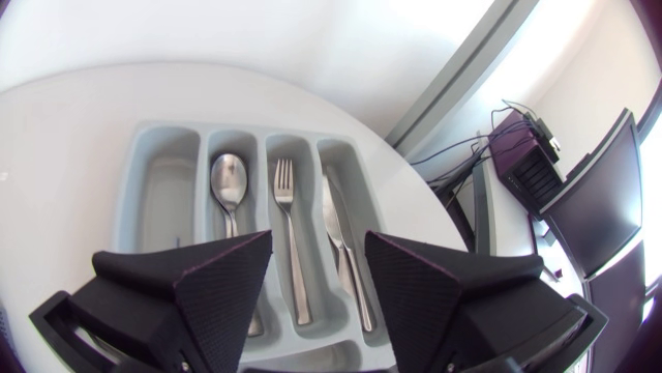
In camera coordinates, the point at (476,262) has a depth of 5.6 cm.
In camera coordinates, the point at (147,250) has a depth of 18.6 cm.
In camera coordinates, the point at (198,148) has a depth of 24.0 cm.
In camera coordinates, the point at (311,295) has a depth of 22.9 cm.
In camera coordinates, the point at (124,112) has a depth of 25.9 cm.
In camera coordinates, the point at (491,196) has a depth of 55.6 cm.
